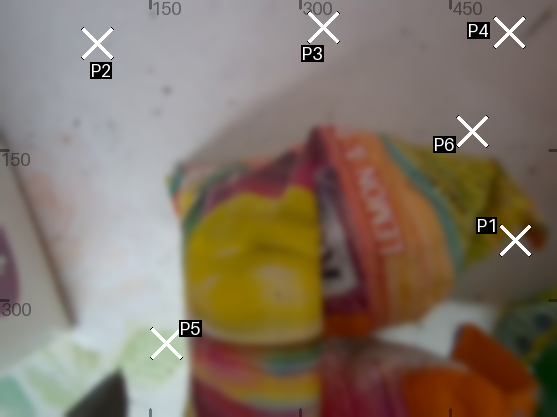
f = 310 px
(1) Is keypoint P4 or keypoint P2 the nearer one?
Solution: keypoint P4
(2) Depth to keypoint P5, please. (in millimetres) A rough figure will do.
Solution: 155 mm
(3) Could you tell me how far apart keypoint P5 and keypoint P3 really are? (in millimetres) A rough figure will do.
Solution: 151 mm
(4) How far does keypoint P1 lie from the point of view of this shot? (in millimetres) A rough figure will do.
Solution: 110 mm
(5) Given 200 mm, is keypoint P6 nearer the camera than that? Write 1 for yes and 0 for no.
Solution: 1
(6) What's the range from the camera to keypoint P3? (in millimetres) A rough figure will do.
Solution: 114 mm
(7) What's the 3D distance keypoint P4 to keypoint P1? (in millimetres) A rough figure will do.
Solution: 63 mm
